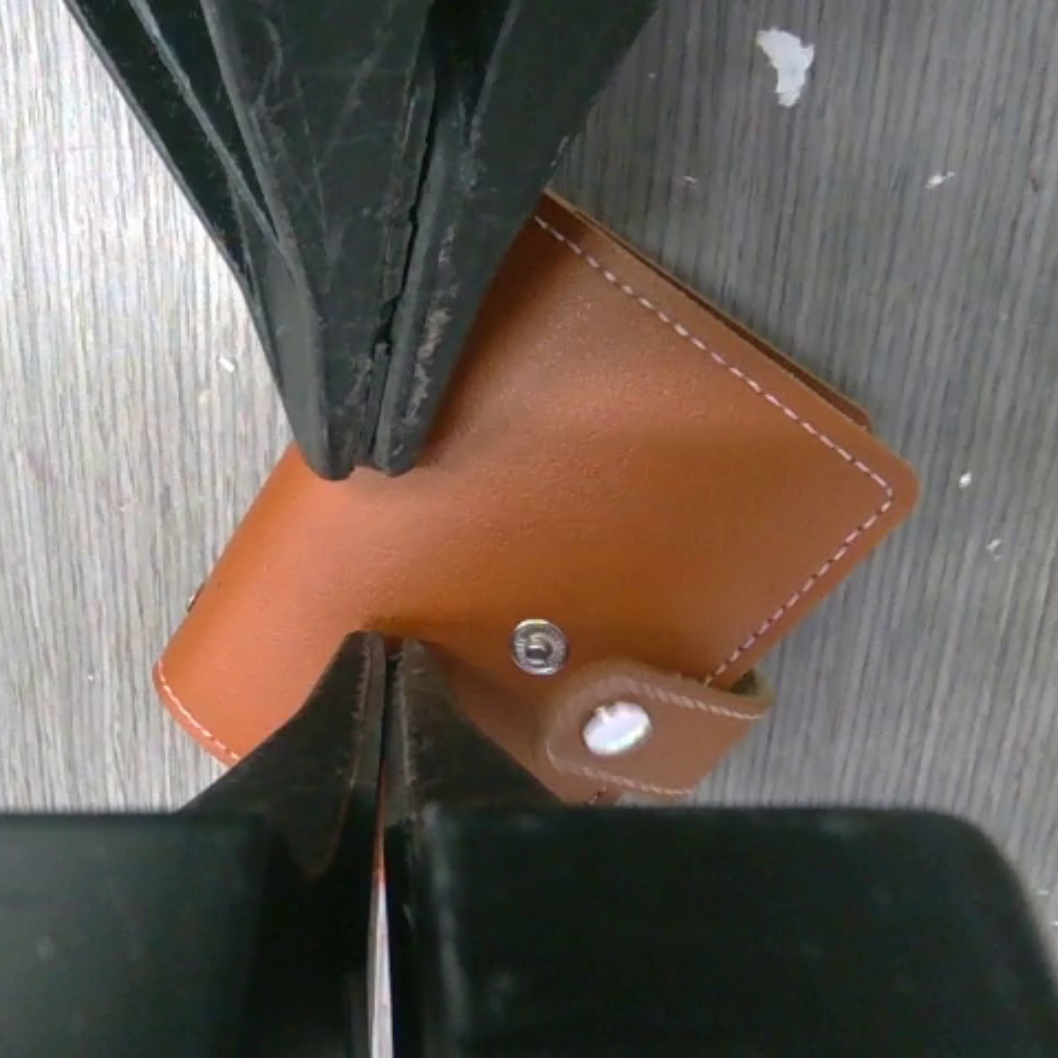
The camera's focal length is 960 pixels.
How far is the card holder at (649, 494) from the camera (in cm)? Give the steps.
Real size ≈ 6.2 cm
Edges: (394, 479), (745, 730)
Size in pixels = √((745 - 394)² + (730 - 479)²) = 432 px
Distance from the camera = focal length · real size / size in pixels = 960 · 6.2 / 432 = 13.8 cm
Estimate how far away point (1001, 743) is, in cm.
15.7
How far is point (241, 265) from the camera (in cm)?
12.8
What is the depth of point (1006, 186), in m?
0.13
